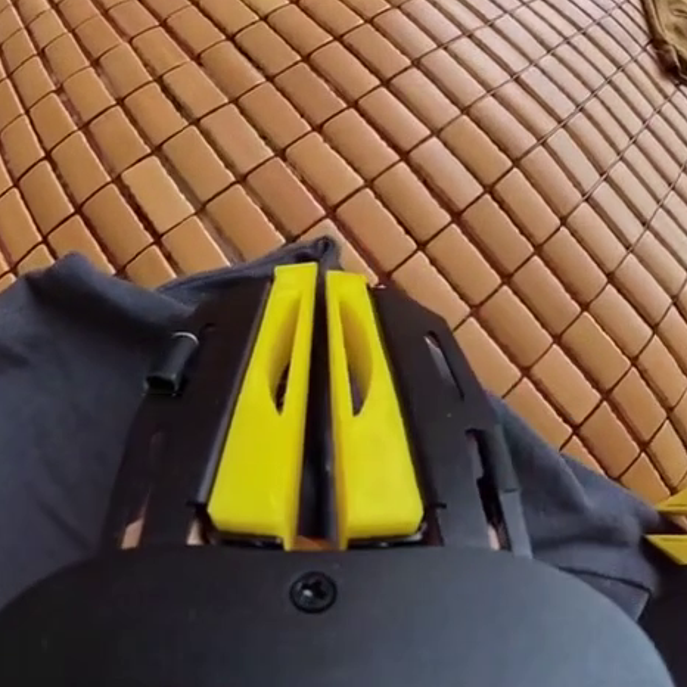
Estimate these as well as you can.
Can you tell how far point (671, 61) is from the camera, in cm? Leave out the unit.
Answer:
20
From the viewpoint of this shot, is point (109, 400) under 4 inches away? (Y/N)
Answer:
N
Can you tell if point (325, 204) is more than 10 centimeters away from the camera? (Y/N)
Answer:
Y
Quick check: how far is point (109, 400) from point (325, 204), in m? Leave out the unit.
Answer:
0.12
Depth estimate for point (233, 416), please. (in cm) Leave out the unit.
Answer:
8
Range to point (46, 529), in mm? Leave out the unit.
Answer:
146
